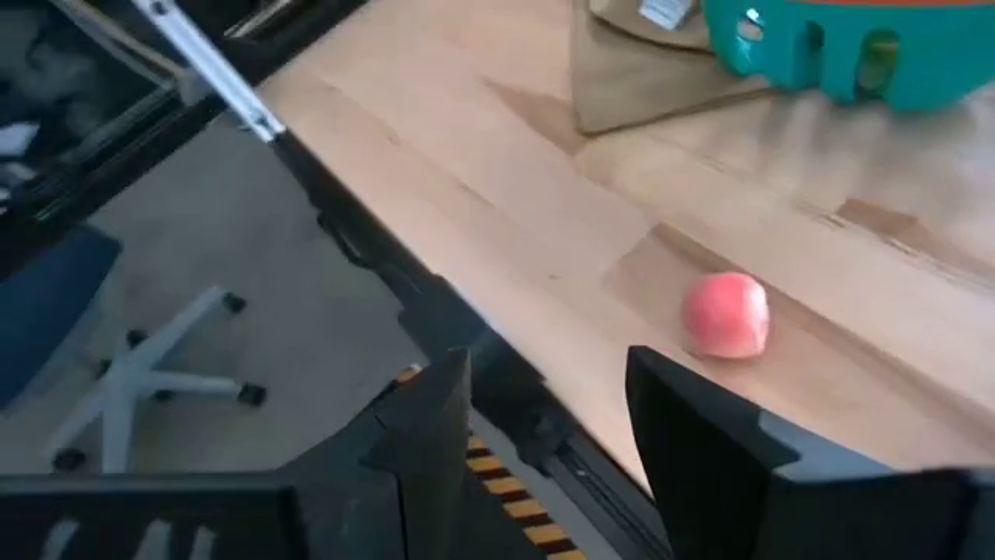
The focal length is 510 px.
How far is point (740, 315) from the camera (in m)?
0.18
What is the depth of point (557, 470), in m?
0.19
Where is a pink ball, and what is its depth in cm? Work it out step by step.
Pixel: (726, 316)
Opposite edges: (726, 273), (726, 360)
Size in the image = 360 - 273 = 87 px
Actual size ~ 3.2 cm
Depth = focal length * actual size / size in the image = 510 * 3.2 / 87 = 18.8 cm
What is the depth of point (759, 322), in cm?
17.8
